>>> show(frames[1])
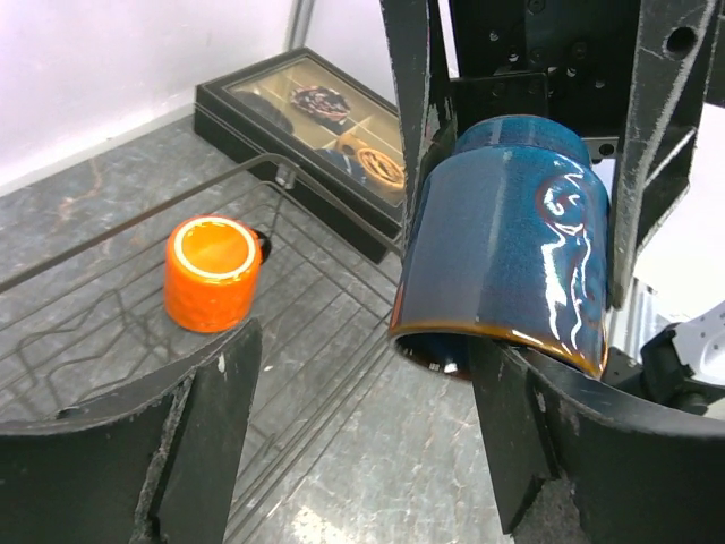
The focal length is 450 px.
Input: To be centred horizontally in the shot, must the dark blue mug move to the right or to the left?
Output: left
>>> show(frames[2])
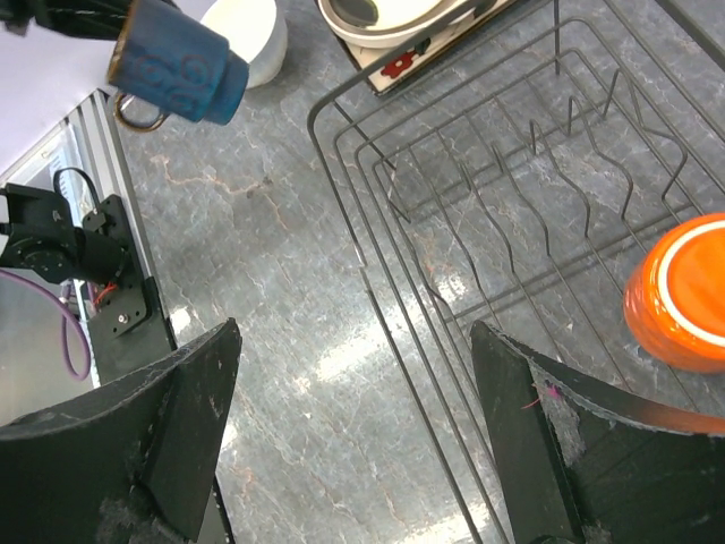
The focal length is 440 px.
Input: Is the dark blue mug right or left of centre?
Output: left
